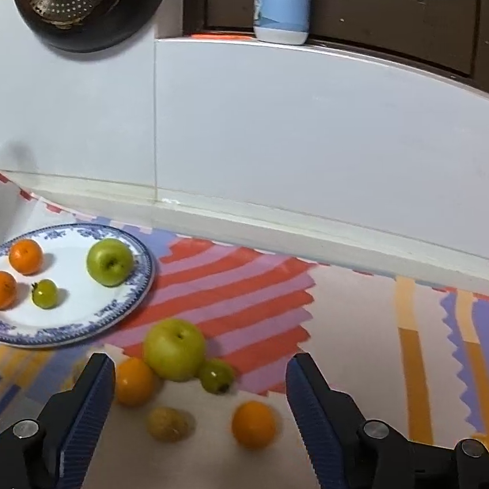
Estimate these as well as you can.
Quick check: width of the big green apple located at (x=174, y=344)? No need to be exact.
0.05 m.
Which one's nearer, the blue-and-white plate or the small green fruit located at (x=216, y=375)?
The small green fruit.
